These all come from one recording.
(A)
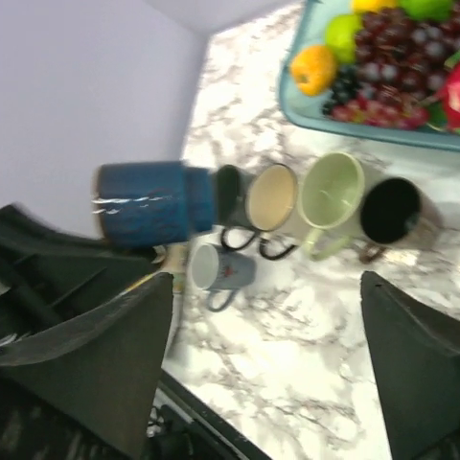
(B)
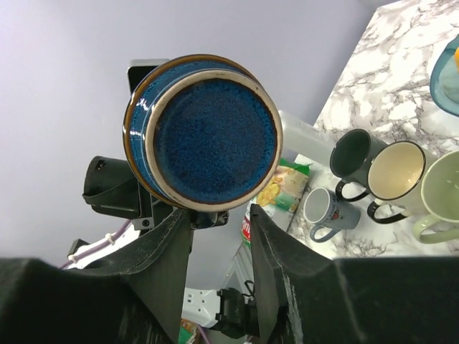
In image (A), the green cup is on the right.
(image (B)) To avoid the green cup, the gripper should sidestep left.
